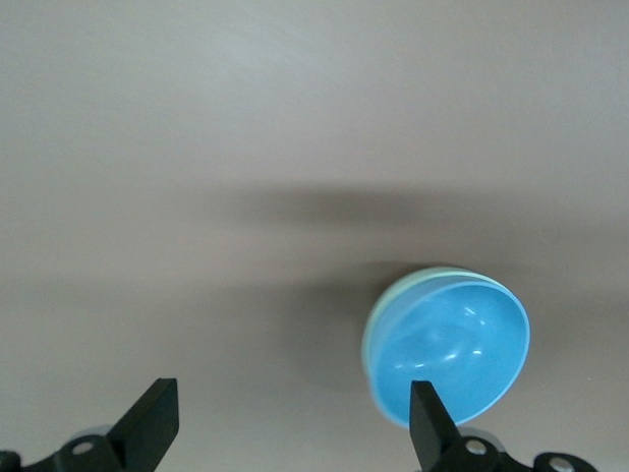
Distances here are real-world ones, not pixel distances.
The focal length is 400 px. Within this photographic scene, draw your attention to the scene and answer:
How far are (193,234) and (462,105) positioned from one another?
0.798 ft

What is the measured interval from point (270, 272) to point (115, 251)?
0.13m

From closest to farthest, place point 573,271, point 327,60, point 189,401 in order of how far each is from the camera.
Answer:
point 327,60
point 573,271
point 189,401

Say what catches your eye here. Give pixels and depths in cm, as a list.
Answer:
- blue bowl [456, 347]: 34.8 cm
- green bowl [383, 309]: 30.6 cm

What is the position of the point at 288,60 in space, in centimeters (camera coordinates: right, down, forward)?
(-2.0, -13.3, 29.9)

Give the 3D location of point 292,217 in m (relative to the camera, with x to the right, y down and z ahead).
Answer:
(-0.018, -0.016, 0.333)

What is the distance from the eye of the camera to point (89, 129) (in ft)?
1.02

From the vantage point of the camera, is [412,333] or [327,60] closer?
[327,60]

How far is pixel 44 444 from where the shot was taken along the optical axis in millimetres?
393

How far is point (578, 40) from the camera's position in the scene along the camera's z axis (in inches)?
11.70

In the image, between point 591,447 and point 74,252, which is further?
point 591,447

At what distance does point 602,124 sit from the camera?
315 millimetres

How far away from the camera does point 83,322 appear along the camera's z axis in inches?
14.05

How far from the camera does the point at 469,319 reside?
0.34 metres

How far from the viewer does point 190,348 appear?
366 mm

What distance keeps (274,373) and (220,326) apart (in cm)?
7.0

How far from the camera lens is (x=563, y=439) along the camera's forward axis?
403 mm

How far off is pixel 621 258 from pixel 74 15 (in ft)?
1.60
